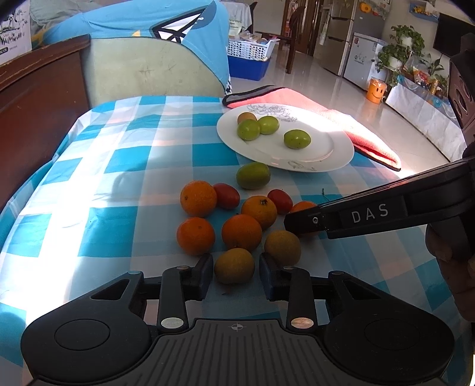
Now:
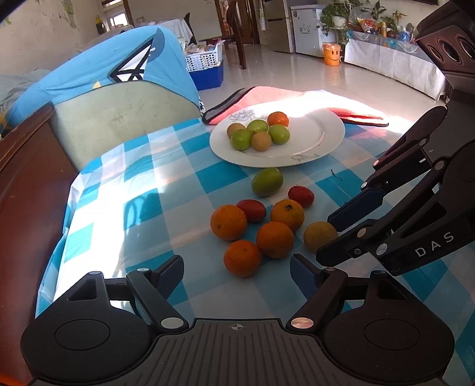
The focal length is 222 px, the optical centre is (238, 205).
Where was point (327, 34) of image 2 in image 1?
[378, 71]
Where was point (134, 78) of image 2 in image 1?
[173, 39]
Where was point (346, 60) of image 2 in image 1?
[387, 102]
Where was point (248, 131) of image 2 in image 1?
[258, 123]
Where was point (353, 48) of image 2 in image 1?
[398, 93]
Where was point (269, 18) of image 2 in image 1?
[330, 35]
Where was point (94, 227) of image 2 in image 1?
[81, 162]
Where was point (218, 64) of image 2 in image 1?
[265, 59]
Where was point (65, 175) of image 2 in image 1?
[76, 106]
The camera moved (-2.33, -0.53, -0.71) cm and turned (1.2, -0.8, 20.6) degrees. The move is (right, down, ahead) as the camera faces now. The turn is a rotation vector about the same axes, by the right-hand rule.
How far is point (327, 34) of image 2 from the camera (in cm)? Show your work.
Match in image 1: (378, 71)
Lens distortion: too large to triangulate
Depth by eye ≈ 189.6 cm
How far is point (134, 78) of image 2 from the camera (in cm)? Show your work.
Match in image 1: (173, 39)
Lens distortion: too large to triangulate
Depth by eye ≈ 34.6 cm
